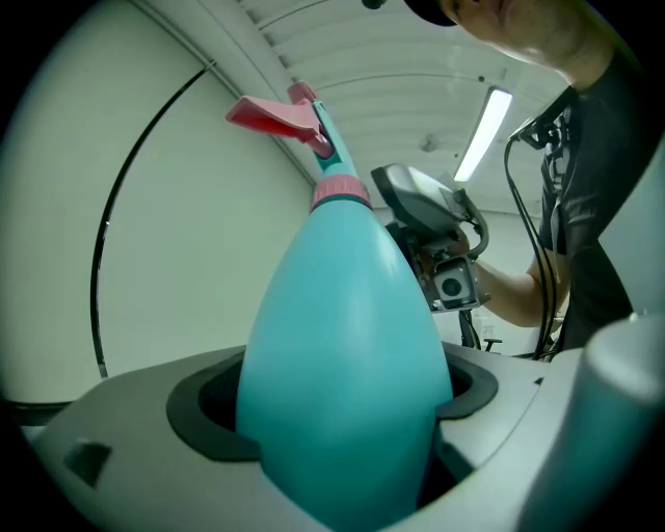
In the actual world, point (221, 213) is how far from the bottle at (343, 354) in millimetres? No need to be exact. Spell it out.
One thousand two hundred twenty-three millimetres
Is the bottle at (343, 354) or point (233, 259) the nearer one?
The bottle at (343, 354)
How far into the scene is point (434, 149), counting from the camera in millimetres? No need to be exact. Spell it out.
One thousand one hundred sixty-eight millimetres
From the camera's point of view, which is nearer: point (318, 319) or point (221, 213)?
Point (318, 319)
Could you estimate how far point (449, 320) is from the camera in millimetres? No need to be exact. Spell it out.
Two thousand two hundred fifty-one millimetres
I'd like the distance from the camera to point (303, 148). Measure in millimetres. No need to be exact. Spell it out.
One thousand four hundred sixty-three millimetres
